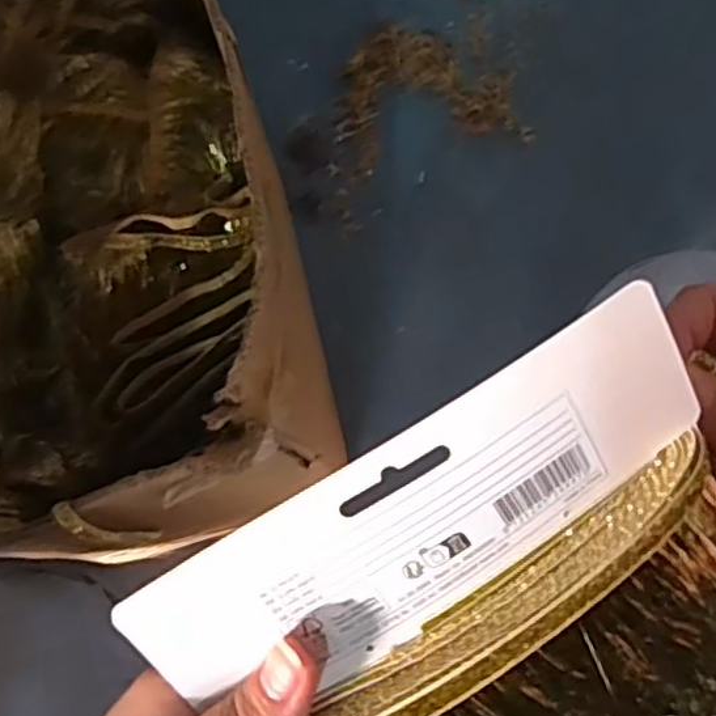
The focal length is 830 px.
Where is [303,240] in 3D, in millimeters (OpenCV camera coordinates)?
(-64, -142, 1027)

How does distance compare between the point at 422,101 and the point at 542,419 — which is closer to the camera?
the point at 542,419

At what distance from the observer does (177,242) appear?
67.2cm

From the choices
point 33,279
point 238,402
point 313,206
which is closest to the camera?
point 238,402

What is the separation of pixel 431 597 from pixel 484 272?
34.42 inches

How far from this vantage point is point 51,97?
0.73 meters

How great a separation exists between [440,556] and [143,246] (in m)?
0.51

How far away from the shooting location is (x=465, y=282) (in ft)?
3.52

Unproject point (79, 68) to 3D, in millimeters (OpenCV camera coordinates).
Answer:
(-238, -248, 752)

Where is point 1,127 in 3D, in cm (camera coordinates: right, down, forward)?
(-28.9, -18.8, 71.9)

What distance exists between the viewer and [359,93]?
40.43 inches

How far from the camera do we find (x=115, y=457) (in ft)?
2.35

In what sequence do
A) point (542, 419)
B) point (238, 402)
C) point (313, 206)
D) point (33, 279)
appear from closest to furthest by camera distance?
point (542, 419), point (238, 402), point (33, 279), point (313, 206)

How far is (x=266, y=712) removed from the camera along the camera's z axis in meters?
0.22

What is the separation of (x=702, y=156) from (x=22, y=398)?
0.81 meters

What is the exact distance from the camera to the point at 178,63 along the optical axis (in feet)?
2.50

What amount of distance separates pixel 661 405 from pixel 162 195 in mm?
579

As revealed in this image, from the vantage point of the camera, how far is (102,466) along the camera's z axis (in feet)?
2.35

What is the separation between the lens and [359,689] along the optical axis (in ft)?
0.75

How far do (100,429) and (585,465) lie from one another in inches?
21.92

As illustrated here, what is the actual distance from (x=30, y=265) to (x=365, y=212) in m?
0.46

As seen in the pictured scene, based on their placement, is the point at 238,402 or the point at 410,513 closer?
the point at 410,513

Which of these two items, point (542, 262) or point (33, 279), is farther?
point (542, 262)
